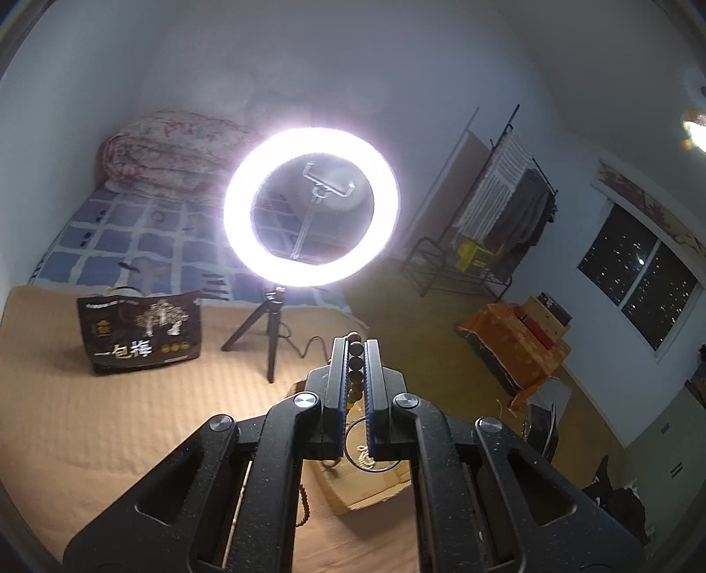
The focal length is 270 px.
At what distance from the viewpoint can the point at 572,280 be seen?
2.481 meters

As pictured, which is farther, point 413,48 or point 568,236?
point 568,236

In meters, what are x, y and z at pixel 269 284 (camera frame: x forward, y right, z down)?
(0.467, -0.149, 0.012)

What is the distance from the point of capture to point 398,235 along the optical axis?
2.352m

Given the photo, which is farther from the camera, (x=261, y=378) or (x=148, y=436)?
(x=261, y=378)

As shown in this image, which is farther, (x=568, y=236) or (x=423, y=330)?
(x=568, y=236)

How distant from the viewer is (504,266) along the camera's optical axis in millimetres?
2446

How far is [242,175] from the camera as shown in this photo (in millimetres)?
309

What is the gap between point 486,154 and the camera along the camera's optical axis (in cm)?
214.7

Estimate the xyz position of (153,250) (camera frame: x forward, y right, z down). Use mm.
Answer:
(640, -589, -80)

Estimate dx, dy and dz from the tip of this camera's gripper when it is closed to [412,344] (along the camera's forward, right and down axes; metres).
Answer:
(1.348, 0.331, 0.338)

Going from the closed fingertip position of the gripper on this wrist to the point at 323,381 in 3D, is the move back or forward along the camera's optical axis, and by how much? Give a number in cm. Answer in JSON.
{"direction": "back", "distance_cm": 3.8}

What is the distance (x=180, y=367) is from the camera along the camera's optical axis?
16.81 inches

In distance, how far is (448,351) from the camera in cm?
158.5

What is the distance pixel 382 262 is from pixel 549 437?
2123 mm

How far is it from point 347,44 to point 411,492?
78.08 inches

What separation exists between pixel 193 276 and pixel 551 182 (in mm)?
3747

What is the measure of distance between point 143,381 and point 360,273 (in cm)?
163.4

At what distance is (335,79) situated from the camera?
4.321 feet

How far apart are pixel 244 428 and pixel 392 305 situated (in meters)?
1.697

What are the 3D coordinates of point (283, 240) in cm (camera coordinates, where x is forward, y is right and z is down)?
(107.8, -28.7, -15.2)

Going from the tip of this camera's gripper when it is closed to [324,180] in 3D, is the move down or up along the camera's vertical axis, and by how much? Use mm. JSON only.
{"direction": "up", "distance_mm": 169}

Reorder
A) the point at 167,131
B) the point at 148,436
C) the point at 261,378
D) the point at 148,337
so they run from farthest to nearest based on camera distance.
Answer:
the point at 167,131
the point at 261,378
the point at 148,337
the point at 148,436

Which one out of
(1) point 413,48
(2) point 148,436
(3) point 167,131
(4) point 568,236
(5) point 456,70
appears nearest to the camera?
(2) point 148,436

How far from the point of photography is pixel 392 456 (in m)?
0.069

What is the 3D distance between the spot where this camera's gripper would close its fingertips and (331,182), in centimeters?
28.6

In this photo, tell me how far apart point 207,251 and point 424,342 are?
125.9 centimetres
